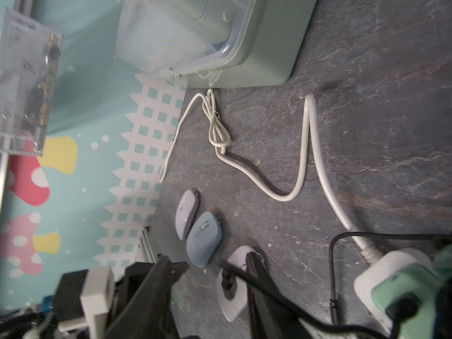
fingertips to the blue wireless mouse under 14 in?
1) Yes 2) No
1
